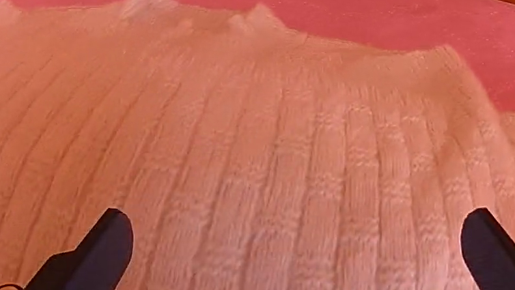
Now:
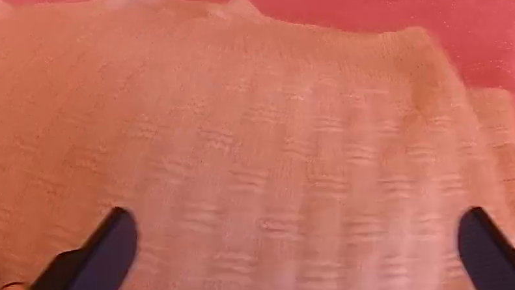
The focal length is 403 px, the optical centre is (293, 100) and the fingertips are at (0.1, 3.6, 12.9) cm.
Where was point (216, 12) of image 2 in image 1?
[237, 22]
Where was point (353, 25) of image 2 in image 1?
[379, 39]
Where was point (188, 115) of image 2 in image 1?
[208, 135]
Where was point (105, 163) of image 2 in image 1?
[117, 186]
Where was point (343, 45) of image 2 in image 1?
[371, 63]
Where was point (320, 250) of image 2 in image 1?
out of view
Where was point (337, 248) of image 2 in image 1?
out of view
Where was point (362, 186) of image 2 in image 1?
[396, 227]
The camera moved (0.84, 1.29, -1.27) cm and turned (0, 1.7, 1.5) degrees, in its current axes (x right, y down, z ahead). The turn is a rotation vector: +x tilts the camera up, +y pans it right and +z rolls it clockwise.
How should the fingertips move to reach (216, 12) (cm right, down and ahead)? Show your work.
In image 1: (237, 22)
Lens distortion: too large to triangulate
Estimated depth ~ 27.7 cm
Right of the camera ~ -5.5 cm
Down from the camera ~ -6.3 cm
Offset = (right, down, depth) - fingertips = (-5.5, -6.3, 27.7) - (0.1, 3.6, 12.9) = (-5.6, -9.9, 14.8) cm
Is that point where the fingertips would close? no
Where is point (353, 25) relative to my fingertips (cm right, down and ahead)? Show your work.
In image 1: (379, 39)
Lens distortion: too large to triangulate
Estimated depth ~ 33.6 cm
Right of the camera ~ 5.1 cm
Down from the camera ~ -6.4 cm
Offset = (right, down, depth) - fingertips = (5.1, -6.4, 33.6) - (0.1, 3.6, 12.9) = (5.0, -10.0, 20.7) cm
Is that point where the fingertips would close? no
